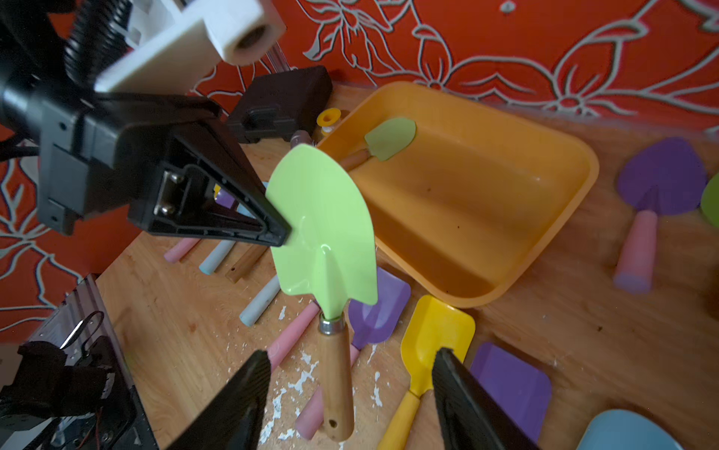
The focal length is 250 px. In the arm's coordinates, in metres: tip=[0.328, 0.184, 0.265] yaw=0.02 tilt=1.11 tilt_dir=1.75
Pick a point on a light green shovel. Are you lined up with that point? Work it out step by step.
Light green shovel: at (322, 229)
Spot straight below the gripper: (419, 397)
Offset right in the picture ≈ -0.027 m
Offset up in the picture ≈ 0.074 m
Picture right, in the arm's axes = (cos(yaw), sin(yaw)) = (cos(0.02), sin(0.02)) = (1.000, 0.020)
Picture up, in the arm's axes = (-sin(yaw), cos(yaw)) = (-0.020, 1.000)
Move = offset right · picture right + offset up · picture up = -0.027 · (1.000, 0.020) + 0.074 · (-0.020, 1.000) = (-0.028, 0.073) m
Goal = tip + move = (0.328, 0.184) + (-0.028, 0.073) = (0.300, 0.257) m
Distance to move = √((-0.028)² + 0.073²) = 0.078 m
Lined up (within 0.02 m)? 0.078 ≥ 0.02, so no
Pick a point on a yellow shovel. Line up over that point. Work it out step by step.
Yellow shovel: at (436, 331)
Spot straight below the gripper: (419, 397)
Offset right in the picture ≈ 0.029 m
Offset up in the picture ≈ 0.061 m
Picture right, in the arm's axes = (cos(yaw), sin(yaw)) = (cos(0.02), sin(0.02)) = (1.000, 0.020)
Picture up, in the arm's axes = (-sin(yaw), cos(yaw)) = (-0.020, 1.000)
Move = offset right · picture right + offset up · picture up = 0.029 · (1.000, 0.020) + 0.061 · (-0.020, 1.000) = (0.028, 0.062) m
Goal = tip + move = (0.328, 0.184) + (0.028, 0.062) = (0.356, 0.246) m
Distance to move = √(0.028² + 0.062²) = 0.068 m
Lined up before moving (within 0.02 m)? 0.068 ≥ 0.02, so no
